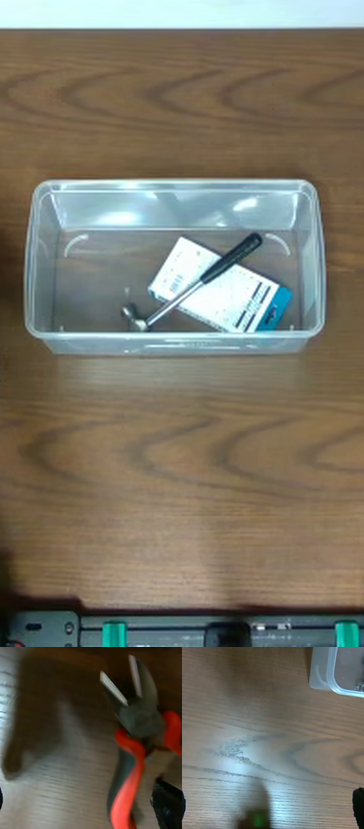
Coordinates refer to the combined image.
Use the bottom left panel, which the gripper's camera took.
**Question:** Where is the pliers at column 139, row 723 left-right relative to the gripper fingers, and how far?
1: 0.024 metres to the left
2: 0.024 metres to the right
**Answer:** 2

